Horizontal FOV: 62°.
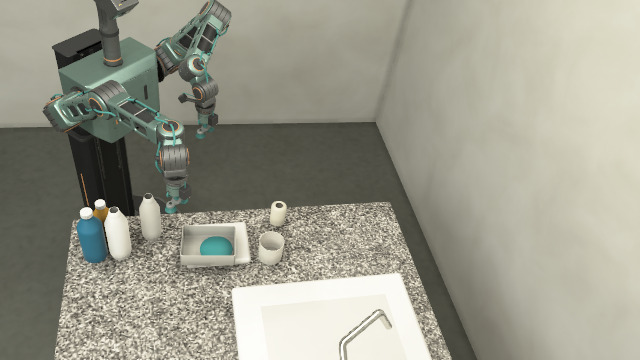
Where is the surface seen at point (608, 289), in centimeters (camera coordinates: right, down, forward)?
(101.9, 38.7, 189.8)

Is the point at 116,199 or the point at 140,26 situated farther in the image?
the point at 140,26

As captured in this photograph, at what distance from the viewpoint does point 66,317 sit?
1632 mm

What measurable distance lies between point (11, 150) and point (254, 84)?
1.56 m

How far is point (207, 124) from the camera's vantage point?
1926 millimetres

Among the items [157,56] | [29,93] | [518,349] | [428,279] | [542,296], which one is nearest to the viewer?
[157,56]

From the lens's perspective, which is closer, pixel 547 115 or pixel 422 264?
pixel 547 115

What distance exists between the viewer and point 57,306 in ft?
8.64

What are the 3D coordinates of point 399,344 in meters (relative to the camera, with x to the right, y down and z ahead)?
(0.253, 0.523, 1.707)

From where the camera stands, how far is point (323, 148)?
376.1cm

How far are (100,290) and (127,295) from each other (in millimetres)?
87

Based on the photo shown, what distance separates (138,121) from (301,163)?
215.9 cm

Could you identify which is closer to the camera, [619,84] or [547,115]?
[619,84]

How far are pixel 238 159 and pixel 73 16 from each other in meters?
1.27

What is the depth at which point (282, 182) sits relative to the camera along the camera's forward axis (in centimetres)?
346.6

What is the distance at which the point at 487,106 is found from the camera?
259.0cm

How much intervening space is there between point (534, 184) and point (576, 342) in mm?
644

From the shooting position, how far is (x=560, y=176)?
6.934ft

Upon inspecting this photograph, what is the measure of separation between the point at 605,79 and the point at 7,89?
10.497 ft

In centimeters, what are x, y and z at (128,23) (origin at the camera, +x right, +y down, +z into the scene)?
(-110.6, -90.4, 310.5)

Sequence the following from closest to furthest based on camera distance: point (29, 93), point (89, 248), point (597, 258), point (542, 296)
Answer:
point (89, 248) → point (597, 258) → point (542, 296) → point (29, 93)

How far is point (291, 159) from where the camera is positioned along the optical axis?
3.63 meters

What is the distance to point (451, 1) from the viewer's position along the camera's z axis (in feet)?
9.46
